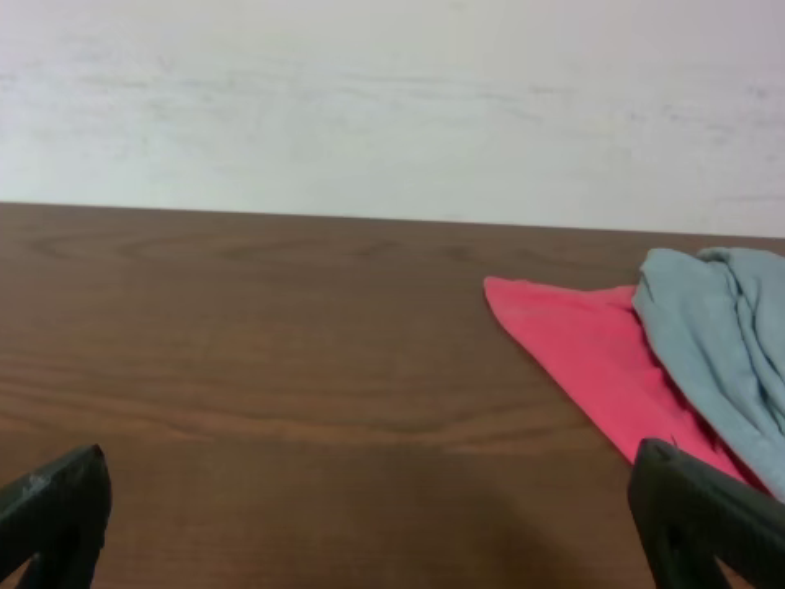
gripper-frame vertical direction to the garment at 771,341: down
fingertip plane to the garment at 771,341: 24.5 centimeters
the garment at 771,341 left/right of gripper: right
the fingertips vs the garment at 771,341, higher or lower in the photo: lower
